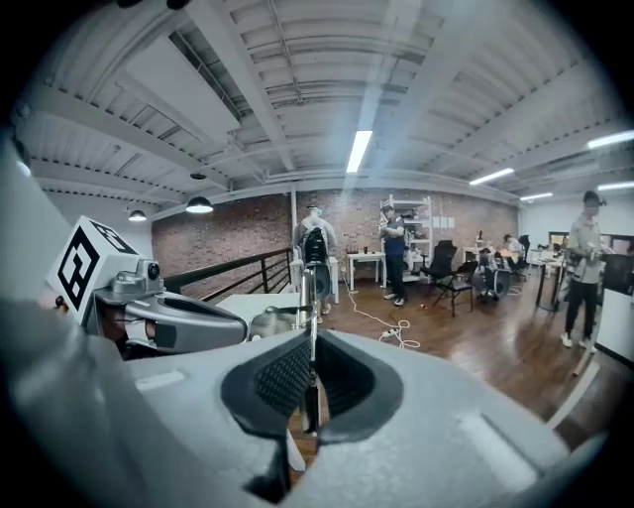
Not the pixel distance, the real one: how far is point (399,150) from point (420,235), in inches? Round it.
77 in.
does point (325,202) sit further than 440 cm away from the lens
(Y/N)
N.
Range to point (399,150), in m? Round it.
2.57 m.
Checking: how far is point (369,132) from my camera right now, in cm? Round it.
141 cm.
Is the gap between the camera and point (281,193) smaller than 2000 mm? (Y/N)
N.
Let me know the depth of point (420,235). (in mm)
3055 mm.
